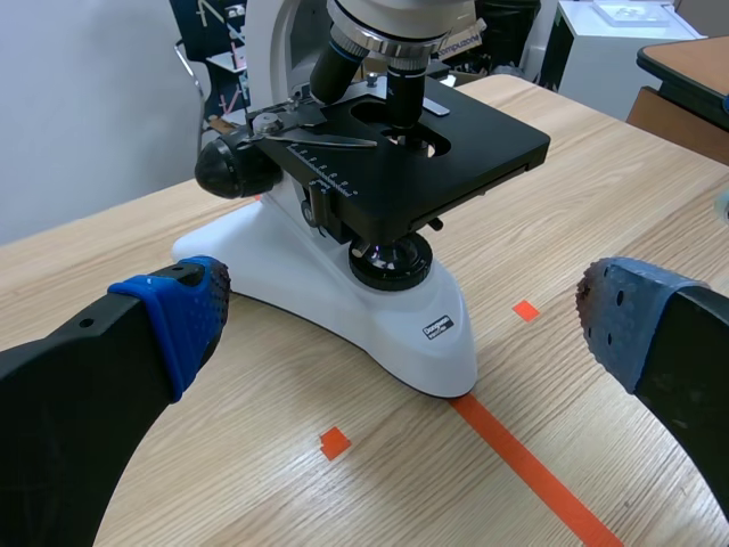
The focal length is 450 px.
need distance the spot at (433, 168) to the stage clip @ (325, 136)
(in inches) approx. 2.6 inches
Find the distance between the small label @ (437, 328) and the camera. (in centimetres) approx. 32.4 centimetres
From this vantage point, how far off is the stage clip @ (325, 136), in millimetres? approx. 258 millimetres
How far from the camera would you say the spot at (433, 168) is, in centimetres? approx. 24.0 centimetres
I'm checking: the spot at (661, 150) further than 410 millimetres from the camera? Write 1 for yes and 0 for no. 1
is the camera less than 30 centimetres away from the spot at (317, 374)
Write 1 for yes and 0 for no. 0
